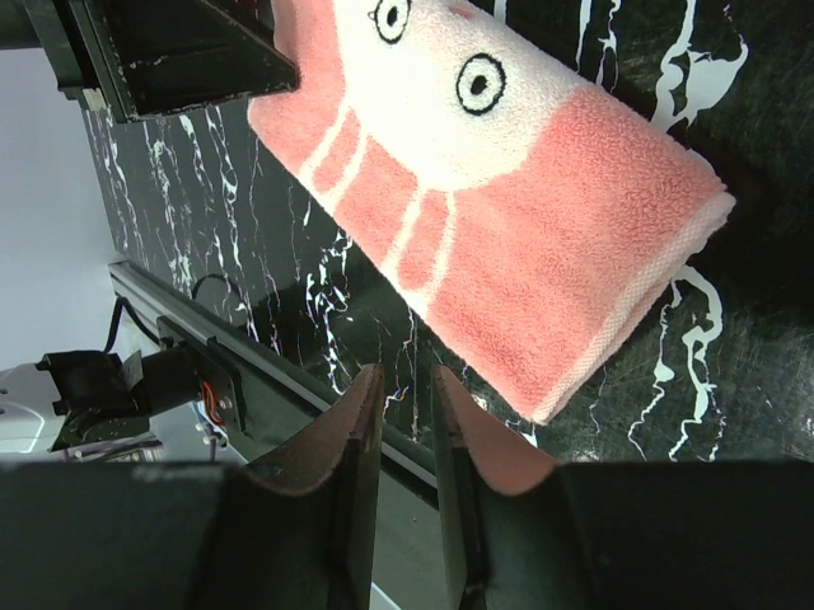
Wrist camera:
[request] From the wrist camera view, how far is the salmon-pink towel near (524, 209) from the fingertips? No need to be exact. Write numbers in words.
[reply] seventy-four millimetres
